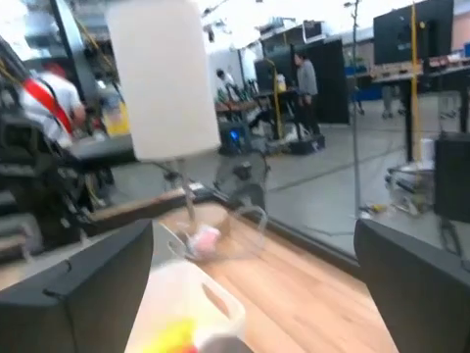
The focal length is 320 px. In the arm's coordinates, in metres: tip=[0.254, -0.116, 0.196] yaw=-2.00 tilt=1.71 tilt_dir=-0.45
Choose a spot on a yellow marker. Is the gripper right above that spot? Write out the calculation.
Yellow marker: pixel (172, 337)
Spot straight below the gripper: below the image
Gap right in the image ≈ -0.102 m
Gap up in the image ≈ 0.201 m
Image right, in the arm's axes = (cos(yaw), sin(yaw)) = (cos(-2.00), sin(-2.00)) = (-0.416, -0.909)
Image up, in the arm's axes = (-sin(yaw), cos(yaw)) = (0.909, -0.416)
Move = gap right * image right + gap up * image up = -0.102 * (-0.416, -0.909) + 0.201 * (0.909, -0.416) = (0.225, 0.009) m
Target = tip + move = (0.254, -0.116) + (0.225, 0.009) = (0.479, -0.107) m
Length of the move = sqrt(0.225^2 + 0.009^2) = 0.225 m
Lined up (within 0.02 m)? 0.225 >= 0.02, so no
